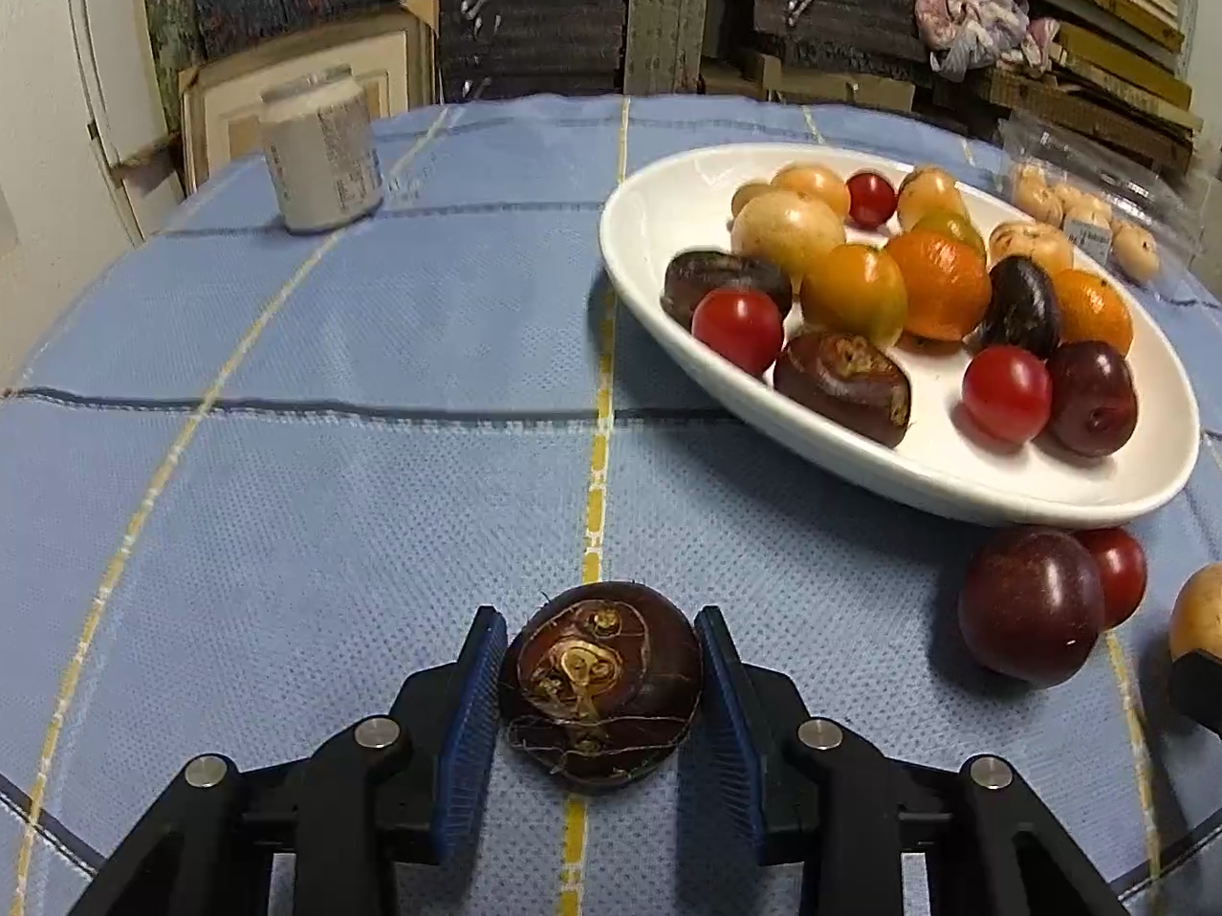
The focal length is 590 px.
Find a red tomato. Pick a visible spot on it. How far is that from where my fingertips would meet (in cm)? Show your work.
Where the fingertips would meet: at (599, 626), depth ≈ 13.1 cm
Red tomato: at (738, 324), depth ≈ 15.9 cm
Ahead = object depth − fingertip depth = 15.9 − 13.1 = 2.8 cm
Right of the fingertips ≈ 3.9 cm
Down from the fingertips ≈ -7.7 cm
Straight-line distance = √(ahead² + right² + down²) = √(2.8² + 3.9² + (-7.7)²) = 9.1 cm
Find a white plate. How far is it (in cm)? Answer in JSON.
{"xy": [669, 207], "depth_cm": 23.6}
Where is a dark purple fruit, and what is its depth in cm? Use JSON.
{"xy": [695, 272], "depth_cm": 18.3}
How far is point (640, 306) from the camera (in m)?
0.16
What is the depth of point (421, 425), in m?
0.18
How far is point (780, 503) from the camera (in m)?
0.16
